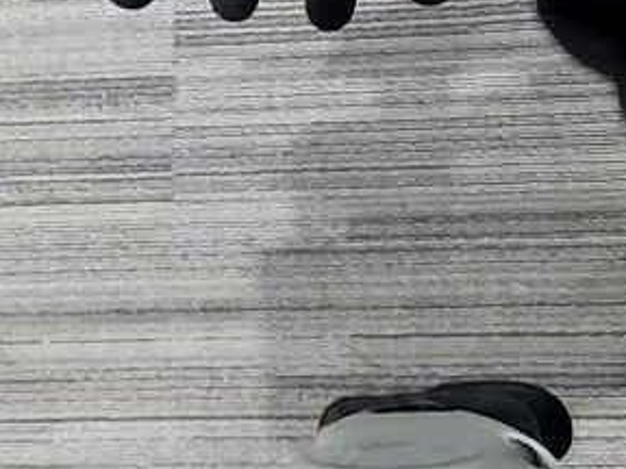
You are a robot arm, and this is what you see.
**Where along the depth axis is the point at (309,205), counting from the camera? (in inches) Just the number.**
22.1

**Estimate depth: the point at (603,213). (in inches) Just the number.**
21.2

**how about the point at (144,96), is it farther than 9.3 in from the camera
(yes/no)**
yes

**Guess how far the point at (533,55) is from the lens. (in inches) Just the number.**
21.8

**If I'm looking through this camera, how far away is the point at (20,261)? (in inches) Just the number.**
22.8

